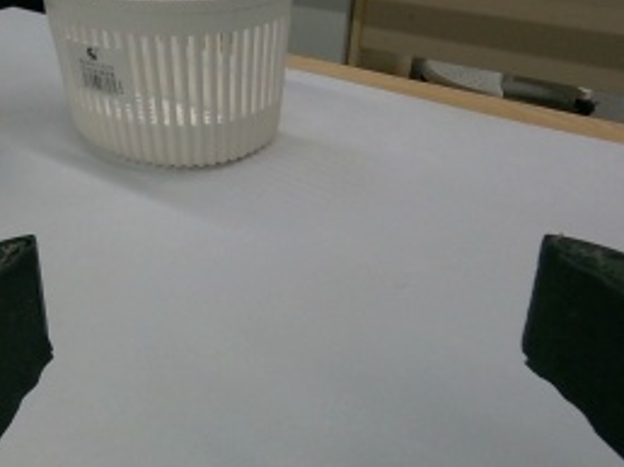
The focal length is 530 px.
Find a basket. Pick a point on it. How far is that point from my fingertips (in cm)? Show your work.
Where the fingertips would meet: at (279, 253), depth ≈ 11.2 cm
Basket: at (170, 25), depth ≈ 26.8 cm
Forward = object depth - fingertip depth = 26.8 - 11.2 = 15.6 cm
Right of the fingertips ≈ -4.3 cm
Down from the fingertips ≈ -10.7 cm
Total distance = √(forward² + right² + down²) = √(15.6² + (-4.3)² + (-10.7)²) = 19.4 cm
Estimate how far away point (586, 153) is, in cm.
34.1
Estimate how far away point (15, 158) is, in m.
0.336
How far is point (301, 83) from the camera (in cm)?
44.6
